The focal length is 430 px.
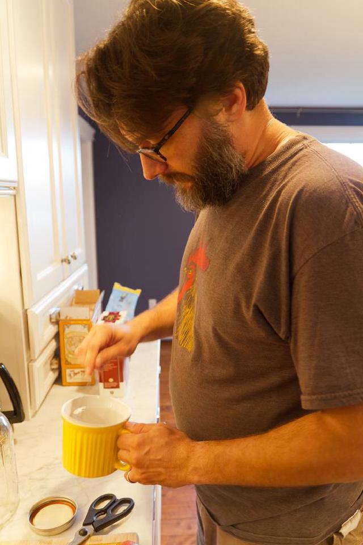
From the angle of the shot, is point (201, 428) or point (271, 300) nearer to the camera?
point (271, 300)

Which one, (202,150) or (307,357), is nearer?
(307,357)

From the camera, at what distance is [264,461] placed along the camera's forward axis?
23.5 inches

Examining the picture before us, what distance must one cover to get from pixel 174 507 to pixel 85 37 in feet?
8.47

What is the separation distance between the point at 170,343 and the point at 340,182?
384 centimetres

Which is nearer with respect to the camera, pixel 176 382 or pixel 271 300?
pixel 271 300

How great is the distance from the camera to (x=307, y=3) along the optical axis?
2100 millimetres

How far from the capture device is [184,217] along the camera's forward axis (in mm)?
4242

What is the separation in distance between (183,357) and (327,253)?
0.38 meters

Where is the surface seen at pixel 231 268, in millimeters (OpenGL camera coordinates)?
(79, 7, -689)

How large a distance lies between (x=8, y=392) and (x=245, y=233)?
0.76 metres

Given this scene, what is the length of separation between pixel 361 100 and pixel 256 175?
391cm

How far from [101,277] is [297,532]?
370cm

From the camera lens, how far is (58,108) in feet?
4.89

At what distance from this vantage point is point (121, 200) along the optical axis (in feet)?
13.6

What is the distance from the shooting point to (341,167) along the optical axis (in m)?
0.58

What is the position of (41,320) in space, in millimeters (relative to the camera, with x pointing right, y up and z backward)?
(-396, -135, -1226)

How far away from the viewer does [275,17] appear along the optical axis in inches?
88.8

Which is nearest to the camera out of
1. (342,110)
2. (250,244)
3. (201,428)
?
(250,244)

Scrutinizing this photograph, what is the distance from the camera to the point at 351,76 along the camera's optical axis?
320 cm

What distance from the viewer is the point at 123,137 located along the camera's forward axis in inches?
29.9

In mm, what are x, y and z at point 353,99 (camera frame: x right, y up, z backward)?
(1564, 1569, -3949)

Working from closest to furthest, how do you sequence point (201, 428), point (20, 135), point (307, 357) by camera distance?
point (307, 357)
point (201, 428)
point (20, 135)
